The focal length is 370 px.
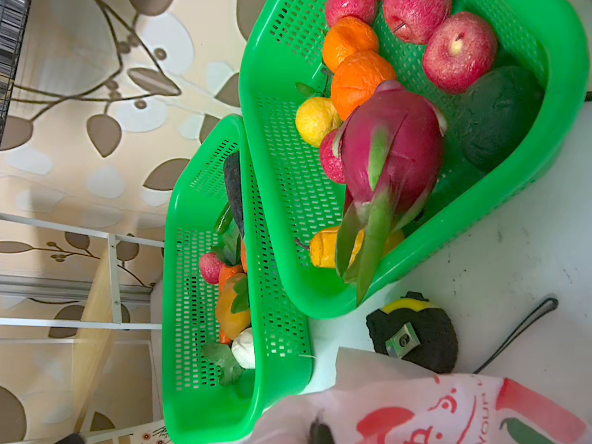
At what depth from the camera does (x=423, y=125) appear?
0.882 feet

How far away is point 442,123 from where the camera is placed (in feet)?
0.866

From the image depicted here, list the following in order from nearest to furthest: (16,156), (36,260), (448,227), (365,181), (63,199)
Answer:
(448,227)
(365,181)
(16,156)
(63,199)
(36,260)

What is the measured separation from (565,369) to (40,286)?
100.7 centimetres

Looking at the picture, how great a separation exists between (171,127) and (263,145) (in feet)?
0.907

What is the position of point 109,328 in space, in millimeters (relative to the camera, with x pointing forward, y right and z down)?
(544, -272, 147)

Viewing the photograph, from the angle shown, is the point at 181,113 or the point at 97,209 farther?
the point at 97,209

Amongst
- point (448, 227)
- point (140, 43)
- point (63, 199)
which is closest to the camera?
point (448, 227)

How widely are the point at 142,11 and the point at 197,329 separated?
1.378ft

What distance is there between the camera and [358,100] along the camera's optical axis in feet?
1.163

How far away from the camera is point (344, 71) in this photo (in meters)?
0.363

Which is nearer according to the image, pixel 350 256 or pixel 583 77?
pixel 583 77

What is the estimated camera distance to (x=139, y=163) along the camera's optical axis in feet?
2.212

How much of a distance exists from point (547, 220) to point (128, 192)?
68.6cm

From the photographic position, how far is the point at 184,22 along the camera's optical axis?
0.508 m

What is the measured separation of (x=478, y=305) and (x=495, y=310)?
1.3cm

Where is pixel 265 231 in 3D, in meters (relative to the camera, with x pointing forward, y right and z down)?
(0.431, -0.034, 0.011)

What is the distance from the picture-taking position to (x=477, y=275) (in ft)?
0.946

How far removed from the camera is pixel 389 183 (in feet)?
0.856

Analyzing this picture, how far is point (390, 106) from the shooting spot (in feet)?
0.904

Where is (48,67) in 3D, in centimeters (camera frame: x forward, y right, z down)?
(51.4, -33.1, -19.4)

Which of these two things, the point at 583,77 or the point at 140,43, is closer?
the point at 583,77

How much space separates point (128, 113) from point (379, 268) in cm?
50.8
